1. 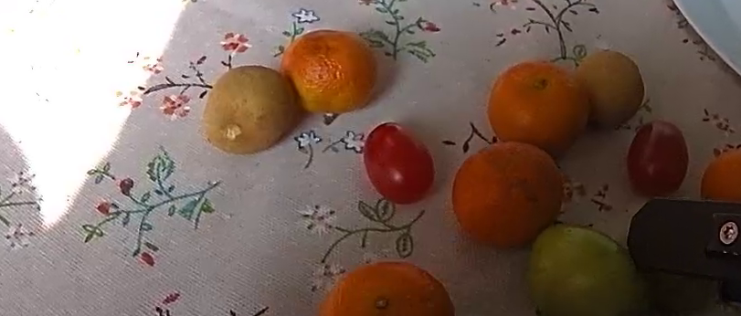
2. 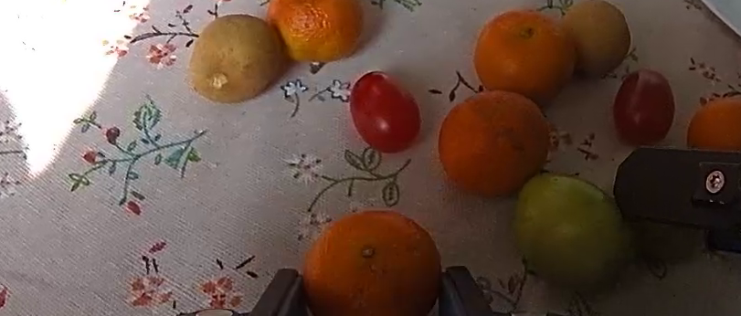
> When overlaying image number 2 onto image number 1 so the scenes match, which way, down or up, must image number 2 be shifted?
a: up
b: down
b
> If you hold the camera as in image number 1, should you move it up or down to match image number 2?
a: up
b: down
b
